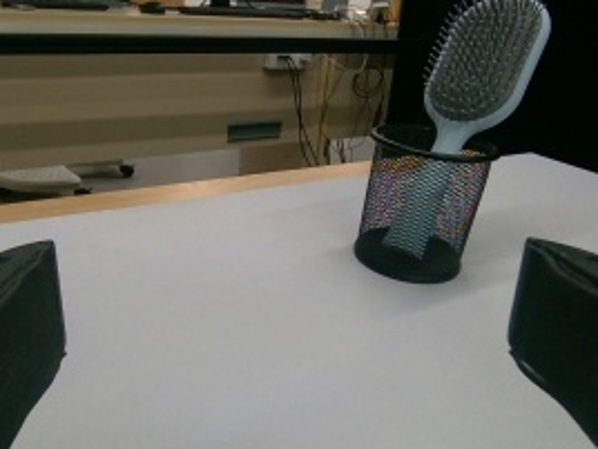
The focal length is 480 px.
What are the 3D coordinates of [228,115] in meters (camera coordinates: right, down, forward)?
(-0.235, -0.360, 1.580)

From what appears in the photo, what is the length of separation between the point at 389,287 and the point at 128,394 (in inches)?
7.87

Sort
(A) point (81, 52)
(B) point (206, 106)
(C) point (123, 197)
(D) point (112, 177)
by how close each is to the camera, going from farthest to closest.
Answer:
1. (D) point (112, 177)
2. (B) point (206, 106)
3. (A) point (81, 52)
4. (C) point (123, 197)

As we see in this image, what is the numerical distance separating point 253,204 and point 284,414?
0.875ft

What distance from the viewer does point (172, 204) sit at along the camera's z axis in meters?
0.452

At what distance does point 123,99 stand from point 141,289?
121.3 centimetres

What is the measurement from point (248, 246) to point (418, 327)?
0.473 feet

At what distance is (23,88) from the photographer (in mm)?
1209

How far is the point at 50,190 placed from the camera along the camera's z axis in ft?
5.857

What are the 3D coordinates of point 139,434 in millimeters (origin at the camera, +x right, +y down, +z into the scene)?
(-72, 95, 210)

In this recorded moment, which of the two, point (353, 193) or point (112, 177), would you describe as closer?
point (353, 193)

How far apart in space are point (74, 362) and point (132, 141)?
1.320 meters

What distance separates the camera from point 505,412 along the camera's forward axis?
10.16 inches

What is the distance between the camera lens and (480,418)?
0.251m

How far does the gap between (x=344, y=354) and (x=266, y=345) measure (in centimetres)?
4.5

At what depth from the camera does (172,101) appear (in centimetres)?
146.2

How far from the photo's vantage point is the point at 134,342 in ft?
0.873

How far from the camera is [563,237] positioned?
18.84 inches

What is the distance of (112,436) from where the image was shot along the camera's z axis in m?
0.206

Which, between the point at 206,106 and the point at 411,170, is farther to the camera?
the point at 206,106

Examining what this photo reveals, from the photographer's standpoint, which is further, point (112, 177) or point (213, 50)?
point (112, 177)

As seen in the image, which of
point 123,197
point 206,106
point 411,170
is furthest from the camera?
point 206,106

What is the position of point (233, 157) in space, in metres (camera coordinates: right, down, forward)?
(-0.350, -0.351, 2.518)
